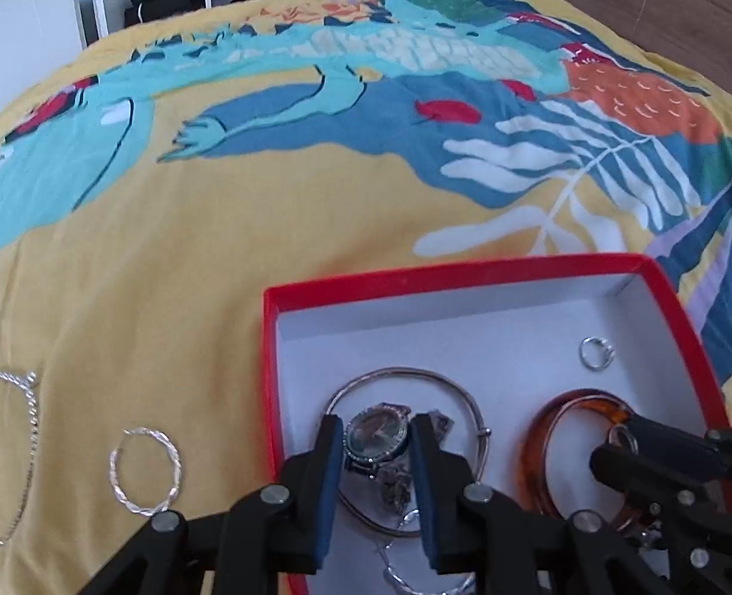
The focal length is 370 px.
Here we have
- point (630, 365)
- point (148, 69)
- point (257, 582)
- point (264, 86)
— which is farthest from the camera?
point (148, 69)

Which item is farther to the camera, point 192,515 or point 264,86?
point 264,86

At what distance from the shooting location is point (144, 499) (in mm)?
112

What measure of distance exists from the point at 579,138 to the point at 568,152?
76 millimetres

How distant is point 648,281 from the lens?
161mm

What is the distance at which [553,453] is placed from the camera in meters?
0.133

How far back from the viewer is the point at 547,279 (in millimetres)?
160

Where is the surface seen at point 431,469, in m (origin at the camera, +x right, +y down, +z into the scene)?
(0.017, 0.044, 0.085)

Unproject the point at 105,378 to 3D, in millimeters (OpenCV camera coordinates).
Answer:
(-125, 35, 139)

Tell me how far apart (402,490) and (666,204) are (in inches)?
13.56

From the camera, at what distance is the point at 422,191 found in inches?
8.40

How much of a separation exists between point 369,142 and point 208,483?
0.233 metres

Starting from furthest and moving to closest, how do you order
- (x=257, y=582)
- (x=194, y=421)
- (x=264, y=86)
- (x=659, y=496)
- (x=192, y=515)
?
1. (x=264, y=86)
2. (x=194, y=421)
3. (x=192, y=515)
4. (x=659, y=496)
5. (x=257, y=582)

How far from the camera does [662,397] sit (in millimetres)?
143

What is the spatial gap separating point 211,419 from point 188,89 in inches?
14.25

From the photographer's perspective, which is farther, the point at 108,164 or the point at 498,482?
the point at 108,164

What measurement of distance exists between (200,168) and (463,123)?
217 millimetres

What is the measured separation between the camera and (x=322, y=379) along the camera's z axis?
14.8 centimetres

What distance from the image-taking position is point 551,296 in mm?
171

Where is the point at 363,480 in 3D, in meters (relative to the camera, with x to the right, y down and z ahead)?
(-0.001, 0.069, 0.125)

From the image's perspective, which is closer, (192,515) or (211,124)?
(192,515)

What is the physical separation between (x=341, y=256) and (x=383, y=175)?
7.3 centimetres

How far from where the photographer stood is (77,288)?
164 mm
